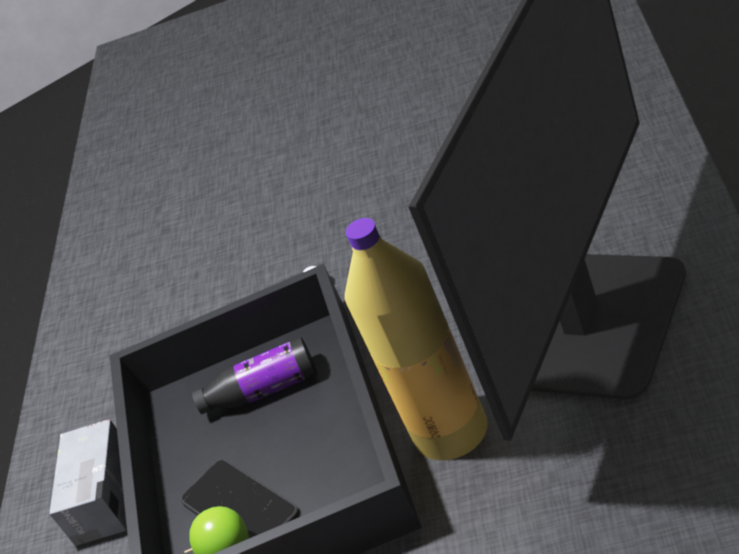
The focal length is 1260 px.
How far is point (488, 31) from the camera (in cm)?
203.8
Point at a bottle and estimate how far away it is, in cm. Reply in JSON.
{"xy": [412, 345], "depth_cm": 128.8}
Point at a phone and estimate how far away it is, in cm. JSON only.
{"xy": [239, 498], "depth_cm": 145.0}
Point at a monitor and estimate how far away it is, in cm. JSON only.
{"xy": [543, 217], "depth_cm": 131.0}
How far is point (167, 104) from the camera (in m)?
2.215
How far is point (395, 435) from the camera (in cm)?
145.6
